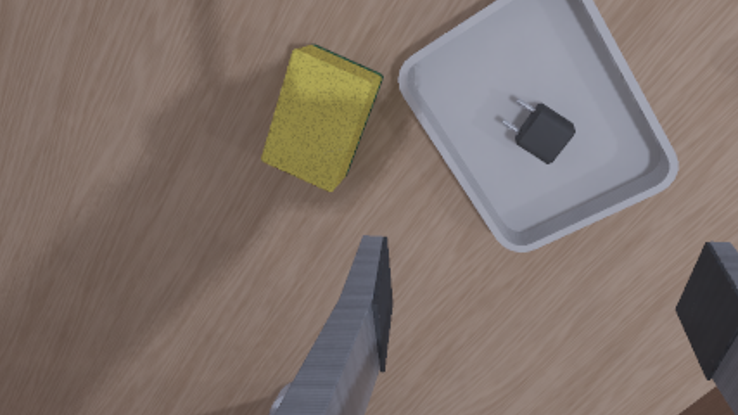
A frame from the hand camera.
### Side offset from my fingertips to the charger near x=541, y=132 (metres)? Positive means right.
+0.045

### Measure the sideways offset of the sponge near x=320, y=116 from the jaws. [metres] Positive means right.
-0.116

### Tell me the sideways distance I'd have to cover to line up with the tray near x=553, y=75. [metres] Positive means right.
+0.055

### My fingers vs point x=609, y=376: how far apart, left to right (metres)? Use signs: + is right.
+0.126

